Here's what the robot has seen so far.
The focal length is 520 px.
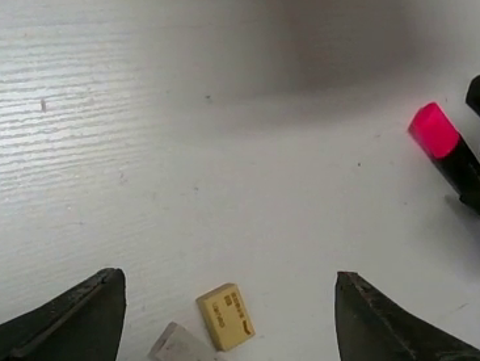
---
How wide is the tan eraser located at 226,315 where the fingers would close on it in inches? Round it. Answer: 1
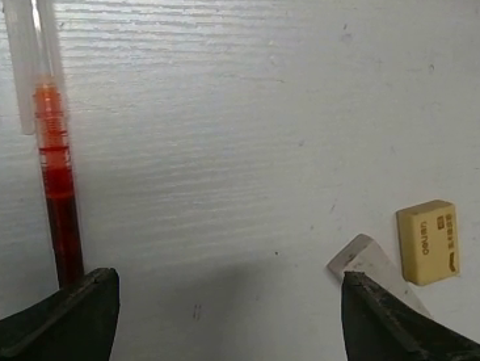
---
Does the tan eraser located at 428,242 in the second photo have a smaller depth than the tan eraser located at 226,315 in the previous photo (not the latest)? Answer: Yes
